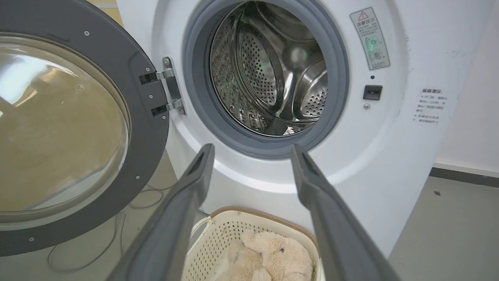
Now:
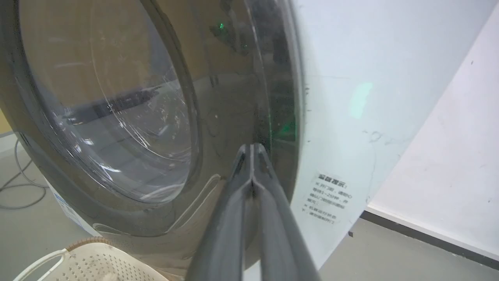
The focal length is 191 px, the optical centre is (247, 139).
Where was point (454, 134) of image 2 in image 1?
out of view
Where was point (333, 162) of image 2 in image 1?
[430, 78]
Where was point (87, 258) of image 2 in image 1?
[221, 225]
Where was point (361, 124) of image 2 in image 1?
[444, 48]
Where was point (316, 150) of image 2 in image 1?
[417, 73]
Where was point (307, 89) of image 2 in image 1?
[405, 37]
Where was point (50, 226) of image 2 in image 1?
hidden
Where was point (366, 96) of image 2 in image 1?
[443, 31]
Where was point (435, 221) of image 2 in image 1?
out of view
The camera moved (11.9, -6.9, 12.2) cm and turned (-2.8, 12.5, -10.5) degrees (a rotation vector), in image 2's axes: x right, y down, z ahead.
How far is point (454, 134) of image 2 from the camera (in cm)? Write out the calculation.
Match in image 1: out of view, so can't triangulate
Estimated depth ≈ 51.5 cm
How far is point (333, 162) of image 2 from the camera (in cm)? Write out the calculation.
Match in image 1: (430, 78)
Lens distortion: too large to triangulate
Estimated depth ≈ 14.9 cm
